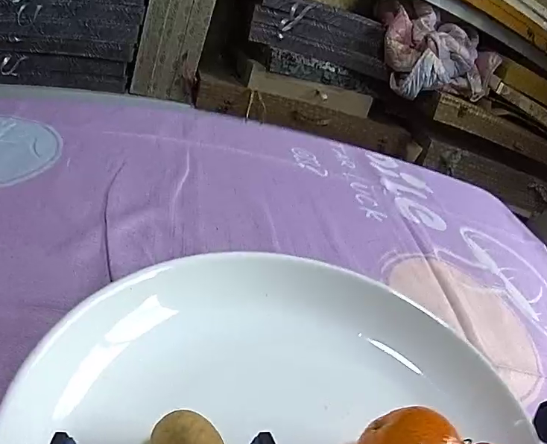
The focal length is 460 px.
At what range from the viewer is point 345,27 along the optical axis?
115.9cm

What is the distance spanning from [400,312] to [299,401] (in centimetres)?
8.3

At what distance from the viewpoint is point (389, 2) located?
1.208m

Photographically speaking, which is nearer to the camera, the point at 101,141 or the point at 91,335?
the point at 91,335

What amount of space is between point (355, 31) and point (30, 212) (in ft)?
3.617

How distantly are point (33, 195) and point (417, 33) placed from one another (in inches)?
45.83

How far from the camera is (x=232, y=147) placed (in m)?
0.455

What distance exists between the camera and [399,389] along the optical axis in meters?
0.233

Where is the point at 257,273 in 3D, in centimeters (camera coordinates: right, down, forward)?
(-0.8, 2.6, 23.7)

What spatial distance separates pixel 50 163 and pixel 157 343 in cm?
21.7

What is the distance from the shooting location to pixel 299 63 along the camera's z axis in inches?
46.02

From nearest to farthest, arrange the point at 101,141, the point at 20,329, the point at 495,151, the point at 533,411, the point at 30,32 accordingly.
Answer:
1. the point at 20,329
2. the point at 533,411
3. the point at 101,141
4. the point at 30,32
5. the point at 495,151

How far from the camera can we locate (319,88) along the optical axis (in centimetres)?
120.9

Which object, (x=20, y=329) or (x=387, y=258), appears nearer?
(x=20, y=329)

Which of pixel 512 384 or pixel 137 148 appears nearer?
pixel 512 384

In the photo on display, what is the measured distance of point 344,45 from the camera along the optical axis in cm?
117.6

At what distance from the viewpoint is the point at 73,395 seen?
15.1cm

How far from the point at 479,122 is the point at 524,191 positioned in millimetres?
359

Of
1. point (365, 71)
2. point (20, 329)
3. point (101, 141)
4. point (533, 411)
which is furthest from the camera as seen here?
point (365, 71)

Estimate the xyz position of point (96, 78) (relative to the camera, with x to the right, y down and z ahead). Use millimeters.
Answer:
(-439, -399, 1114)

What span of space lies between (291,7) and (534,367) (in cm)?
103.6

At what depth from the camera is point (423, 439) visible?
16.0 centimetres

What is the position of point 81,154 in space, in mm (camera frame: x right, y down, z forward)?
(-157, -62, 362)
